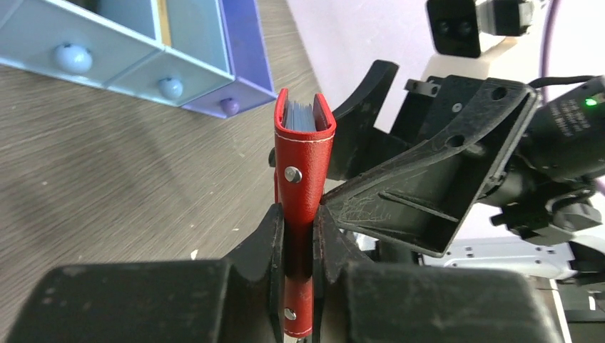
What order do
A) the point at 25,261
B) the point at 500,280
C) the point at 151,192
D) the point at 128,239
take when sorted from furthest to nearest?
the point at 151,192 > the point at 128,239 > the point at 25,261 > the point at 500,280

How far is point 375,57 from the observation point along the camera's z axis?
66.1cm

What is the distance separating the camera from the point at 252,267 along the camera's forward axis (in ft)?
0.242

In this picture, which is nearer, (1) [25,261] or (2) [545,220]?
(1) [25,261]

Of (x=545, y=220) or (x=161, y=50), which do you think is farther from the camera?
(x=545, y=220)

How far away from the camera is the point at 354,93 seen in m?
0.242

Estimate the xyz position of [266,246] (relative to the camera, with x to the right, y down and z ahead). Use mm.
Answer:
(-10, 22, 90)

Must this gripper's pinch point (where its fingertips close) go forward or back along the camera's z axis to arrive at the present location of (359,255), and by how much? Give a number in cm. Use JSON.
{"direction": "back", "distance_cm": 6.5}

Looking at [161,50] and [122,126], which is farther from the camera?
[122,126]

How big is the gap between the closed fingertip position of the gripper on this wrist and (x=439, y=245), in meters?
0.087

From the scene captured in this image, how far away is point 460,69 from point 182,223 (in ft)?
0.851

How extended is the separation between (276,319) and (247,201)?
306mm

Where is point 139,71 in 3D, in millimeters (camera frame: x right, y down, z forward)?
(-125, -77, 234)

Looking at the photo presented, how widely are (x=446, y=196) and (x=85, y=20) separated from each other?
0.224m

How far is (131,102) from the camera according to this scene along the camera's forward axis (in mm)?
266

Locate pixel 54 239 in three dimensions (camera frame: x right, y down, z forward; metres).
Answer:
(-0.158, 0.043, 0.194)

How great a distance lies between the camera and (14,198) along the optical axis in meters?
0.181

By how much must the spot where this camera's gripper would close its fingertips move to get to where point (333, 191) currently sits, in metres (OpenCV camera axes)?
(0.019, -0.009, 0.007)

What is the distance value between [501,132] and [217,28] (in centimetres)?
24.8

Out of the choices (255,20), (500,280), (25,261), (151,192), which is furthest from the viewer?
(255,20)

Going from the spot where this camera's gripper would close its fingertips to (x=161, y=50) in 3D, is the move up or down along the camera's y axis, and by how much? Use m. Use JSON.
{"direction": "up", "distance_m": 0.101}

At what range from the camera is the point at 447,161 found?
6.57 inches

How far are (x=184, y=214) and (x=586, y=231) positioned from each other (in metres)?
0.392

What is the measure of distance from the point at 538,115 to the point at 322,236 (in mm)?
204

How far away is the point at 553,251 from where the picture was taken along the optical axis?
1.372ft

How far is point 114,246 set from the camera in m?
0.225

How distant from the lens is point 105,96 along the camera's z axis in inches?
9.71
